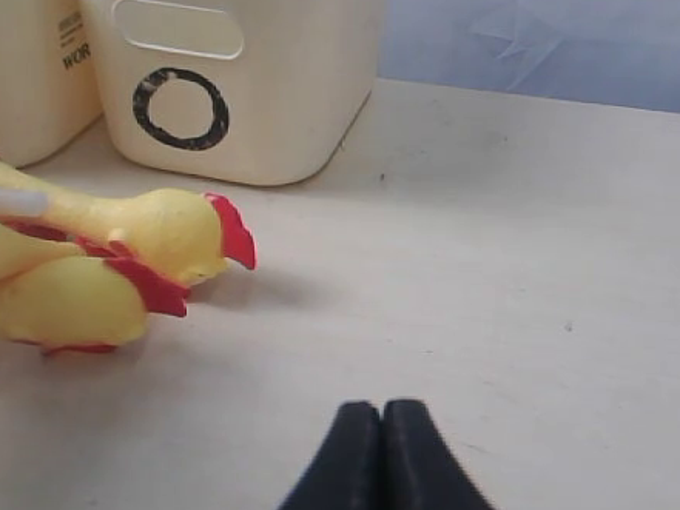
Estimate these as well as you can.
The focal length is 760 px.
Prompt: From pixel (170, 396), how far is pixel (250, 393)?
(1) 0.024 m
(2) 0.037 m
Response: 2

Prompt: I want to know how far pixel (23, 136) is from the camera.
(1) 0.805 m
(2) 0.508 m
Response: 2

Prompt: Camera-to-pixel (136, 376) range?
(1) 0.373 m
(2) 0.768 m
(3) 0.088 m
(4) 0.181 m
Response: 1

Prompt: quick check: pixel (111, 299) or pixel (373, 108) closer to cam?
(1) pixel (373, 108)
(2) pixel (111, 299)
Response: 2

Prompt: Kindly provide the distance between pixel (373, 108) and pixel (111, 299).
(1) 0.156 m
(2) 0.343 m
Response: 2

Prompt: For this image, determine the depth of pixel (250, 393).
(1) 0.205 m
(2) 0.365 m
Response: 2

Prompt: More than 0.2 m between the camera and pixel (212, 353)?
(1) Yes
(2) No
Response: 1

